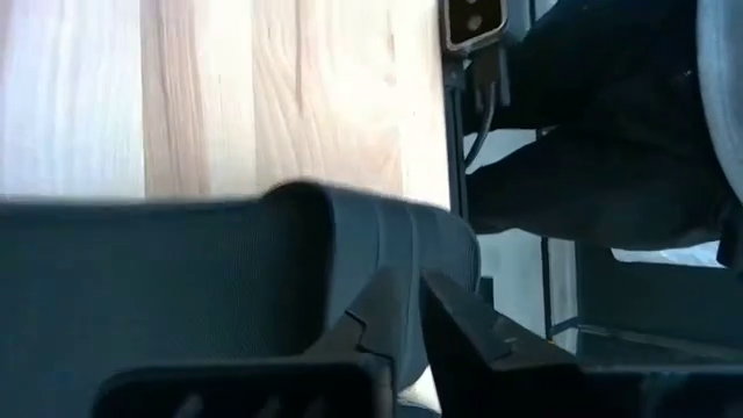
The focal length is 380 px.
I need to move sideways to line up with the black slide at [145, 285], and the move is 0.10 m left.
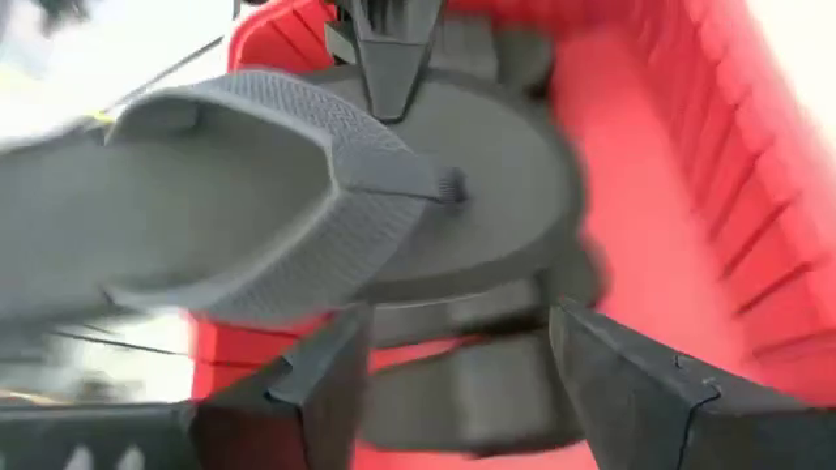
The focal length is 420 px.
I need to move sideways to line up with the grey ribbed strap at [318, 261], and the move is 0.04 m left.
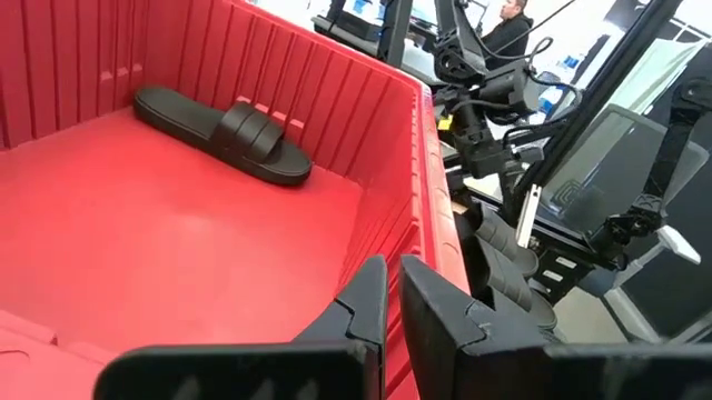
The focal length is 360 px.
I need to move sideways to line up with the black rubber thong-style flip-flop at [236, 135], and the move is 0.16 m left.
